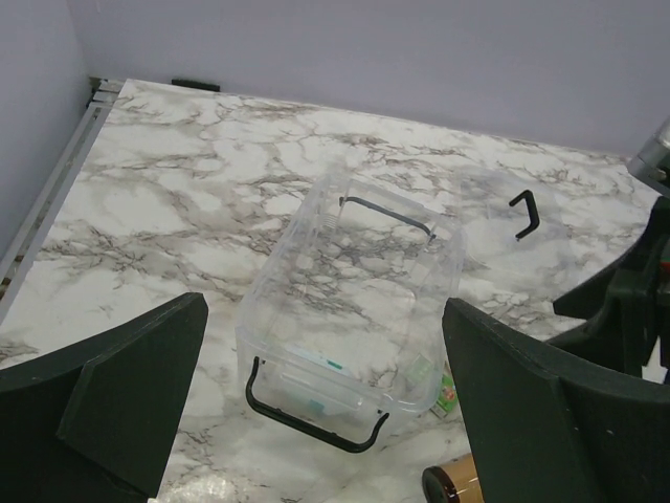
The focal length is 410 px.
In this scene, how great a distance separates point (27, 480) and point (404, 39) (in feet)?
2.349

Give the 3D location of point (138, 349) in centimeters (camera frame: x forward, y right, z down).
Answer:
(10.0, -4.9, 2.3)

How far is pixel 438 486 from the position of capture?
345 mm

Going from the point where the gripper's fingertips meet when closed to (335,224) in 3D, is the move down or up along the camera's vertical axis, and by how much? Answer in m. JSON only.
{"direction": "up", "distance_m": 0.062}

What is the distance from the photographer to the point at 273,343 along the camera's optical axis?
0.433m

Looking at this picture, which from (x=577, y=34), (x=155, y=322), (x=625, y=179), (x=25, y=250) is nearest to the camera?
(x=155, y=322)

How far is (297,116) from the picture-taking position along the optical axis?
2.273ft

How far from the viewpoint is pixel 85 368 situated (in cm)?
8.0

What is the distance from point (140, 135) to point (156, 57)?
0.528 ft

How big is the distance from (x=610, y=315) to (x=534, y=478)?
7.12 inches

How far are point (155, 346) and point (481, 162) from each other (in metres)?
0.708

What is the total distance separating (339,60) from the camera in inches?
26.53

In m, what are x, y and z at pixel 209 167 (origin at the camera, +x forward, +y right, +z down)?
(0.575, -0.180, -0.125)

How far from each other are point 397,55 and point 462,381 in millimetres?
661

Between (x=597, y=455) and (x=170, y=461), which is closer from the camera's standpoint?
(x=597, y=455)

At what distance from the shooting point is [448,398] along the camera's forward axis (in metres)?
0.413

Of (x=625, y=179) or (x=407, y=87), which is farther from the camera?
(x=625, y=179)

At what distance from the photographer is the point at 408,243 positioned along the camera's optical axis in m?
0.563

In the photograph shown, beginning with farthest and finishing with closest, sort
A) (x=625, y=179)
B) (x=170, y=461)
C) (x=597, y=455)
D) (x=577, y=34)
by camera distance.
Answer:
(x=625, y=179) > (x=577, y=34) > (x=170, y=461) > (x=597, y=455)

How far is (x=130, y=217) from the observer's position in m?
0.494

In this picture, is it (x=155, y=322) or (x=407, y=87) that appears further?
(x=407, y=87)

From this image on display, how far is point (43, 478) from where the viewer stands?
0.070m

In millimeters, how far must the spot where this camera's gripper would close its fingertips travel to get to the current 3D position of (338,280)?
351

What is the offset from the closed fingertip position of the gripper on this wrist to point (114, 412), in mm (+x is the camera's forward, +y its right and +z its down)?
(-60, -43, 16)

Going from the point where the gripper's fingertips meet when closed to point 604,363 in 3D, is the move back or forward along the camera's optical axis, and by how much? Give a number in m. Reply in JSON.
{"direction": "forward", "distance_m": 0.100}

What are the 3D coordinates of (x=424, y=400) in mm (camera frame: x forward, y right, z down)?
(303, 64, 107)

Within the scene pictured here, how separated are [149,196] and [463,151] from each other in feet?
1.719
